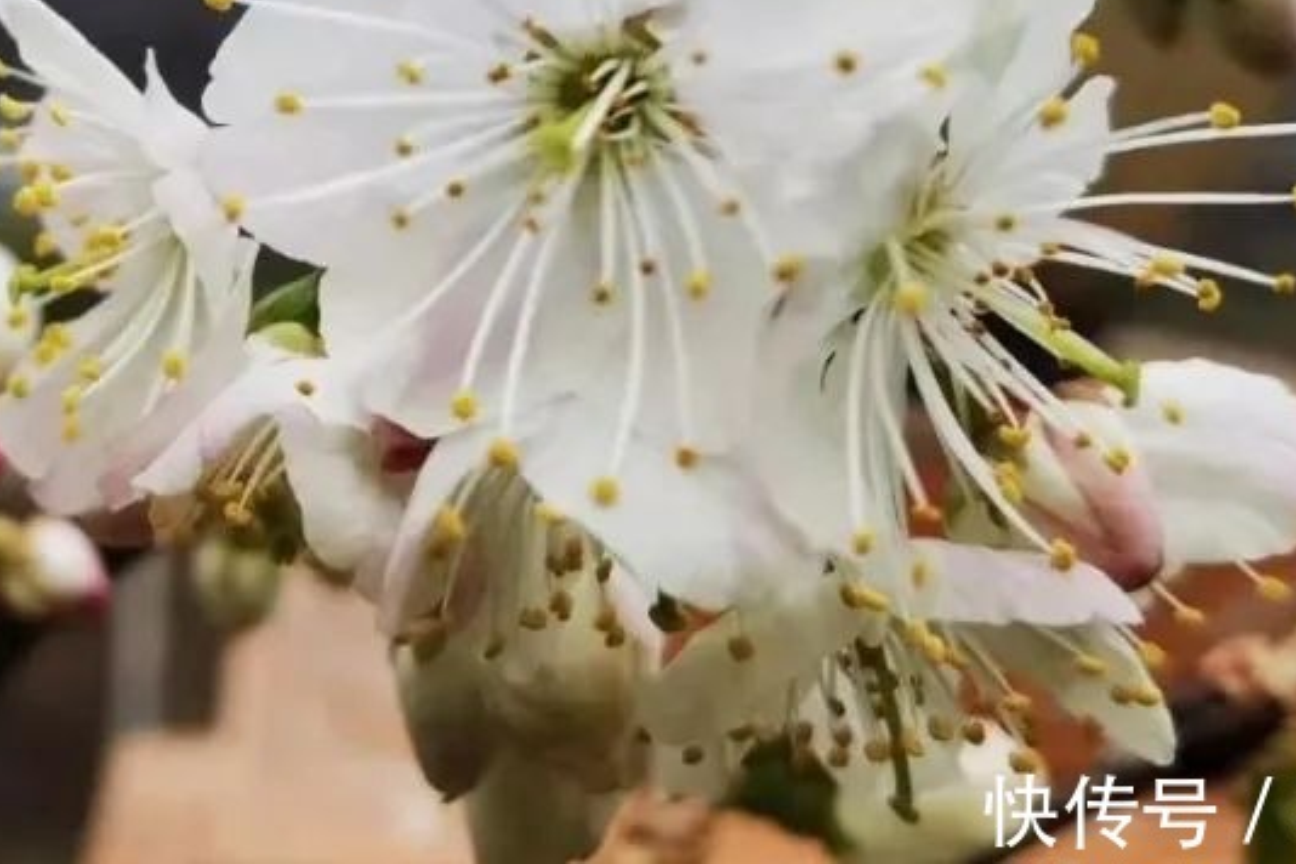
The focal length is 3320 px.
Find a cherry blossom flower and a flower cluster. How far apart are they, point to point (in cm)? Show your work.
Cherry blossom flower: at (108, 256), depth ≈ 11.4 cm
Flower cluster: at (654, 297), depth ≈ 10.3 cm
Offset across the image ≈ 1.8 cm
Depth offset = 11.4 - 10.3 = 1.1 cm
Straight-line distance = √(offset across the image² + depth offset²) = √(1.8² + 1.1²) = 2.1 cm
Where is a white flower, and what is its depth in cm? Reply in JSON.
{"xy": [583, 93], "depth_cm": 10.9}
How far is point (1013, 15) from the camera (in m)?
0.103
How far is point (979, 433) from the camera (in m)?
0.111
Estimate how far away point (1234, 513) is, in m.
0.115
